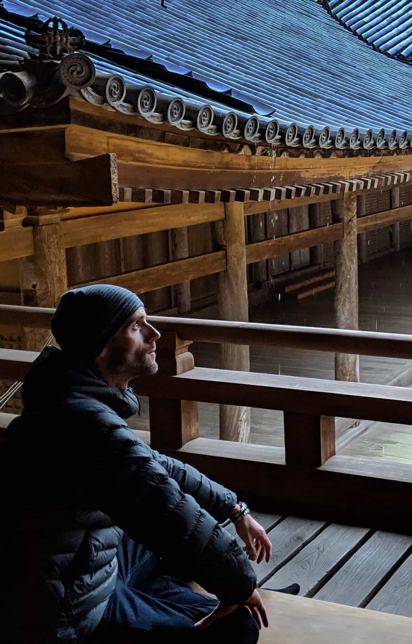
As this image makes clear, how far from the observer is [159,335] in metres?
2.00

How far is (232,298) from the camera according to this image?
669cm

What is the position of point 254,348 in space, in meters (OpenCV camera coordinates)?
(0.67, 0.36, 10.34)

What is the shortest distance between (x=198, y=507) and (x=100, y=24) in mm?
5396

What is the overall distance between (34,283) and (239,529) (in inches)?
131

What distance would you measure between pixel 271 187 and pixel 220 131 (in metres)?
1.38

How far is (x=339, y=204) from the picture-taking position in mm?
8656

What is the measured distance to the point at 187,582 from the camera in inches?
92.5

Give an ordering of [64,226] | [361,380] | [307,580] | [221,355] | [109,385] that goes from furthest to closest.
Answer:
[361,380] > [221,355] > [64,226] > [307,580] > [109,385]

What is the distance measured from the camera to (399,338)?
9.24ft

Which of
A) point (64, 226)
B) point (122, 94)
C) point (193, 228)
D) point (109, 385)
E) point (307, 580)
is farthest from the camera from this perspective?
point (193, 228)

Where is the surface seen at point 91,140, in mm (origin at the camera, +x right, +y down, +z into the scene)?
(-519, -824, 3410)

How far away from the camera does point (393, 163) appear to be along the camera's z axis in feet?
24.0

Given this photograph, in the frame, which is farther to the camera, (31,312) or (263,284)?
(263,284)

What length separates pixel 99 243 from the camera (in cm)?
909

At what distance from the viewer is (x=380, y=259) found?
53.9 feet

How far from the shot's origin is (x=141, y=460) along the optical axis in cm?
176

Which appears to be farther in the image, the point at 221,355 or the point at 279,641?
the point at 221,355

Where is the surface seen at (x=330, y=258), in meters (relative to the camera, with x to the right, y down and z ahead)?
(2.48, -1.27, 14.91)

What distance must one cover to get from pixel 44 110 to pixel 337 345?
1.58 metres

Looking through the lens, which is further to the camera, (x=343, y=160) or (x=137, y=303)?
(x=343, y=160)

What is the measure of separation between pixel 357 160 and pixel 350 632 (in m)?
5.14

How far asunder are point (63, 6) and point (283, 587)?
17.1ft
